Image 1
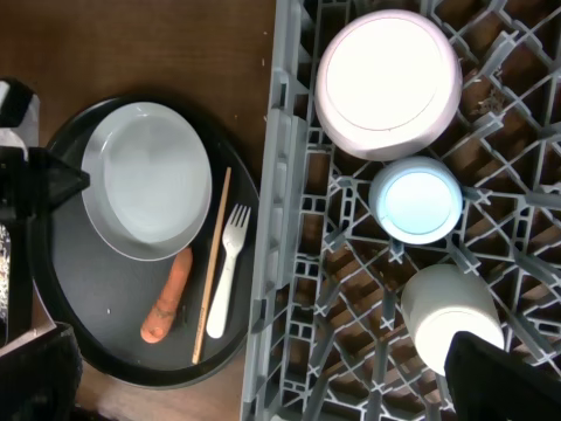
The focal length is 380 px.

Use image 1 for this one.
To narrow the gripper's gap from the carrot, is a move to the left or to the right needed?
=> left
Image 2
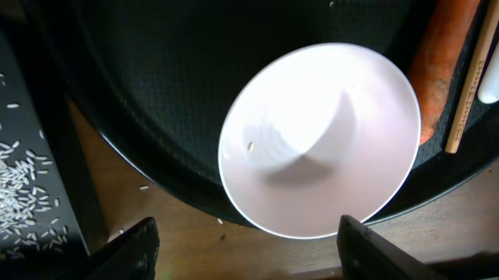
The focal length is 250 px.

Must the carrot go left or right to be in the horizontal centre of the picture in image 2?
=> left
